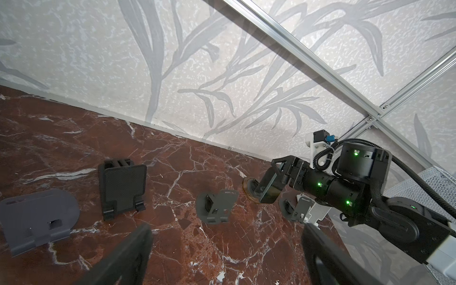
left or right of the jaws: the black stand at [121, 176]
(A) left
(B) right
A

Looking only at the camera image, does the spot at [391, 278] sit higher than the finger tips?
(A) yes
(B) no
B

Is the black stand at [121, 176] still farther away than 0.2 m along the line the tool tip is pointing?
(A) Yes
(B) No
B

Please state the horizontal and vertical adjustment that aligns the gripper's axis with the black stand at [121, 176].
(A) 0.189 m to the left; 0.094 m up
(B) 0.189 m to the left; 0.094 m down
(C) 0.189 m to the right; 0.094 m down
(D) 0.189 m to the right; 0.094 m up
B

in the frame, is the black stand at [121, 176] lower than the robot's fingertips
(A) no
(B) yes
A

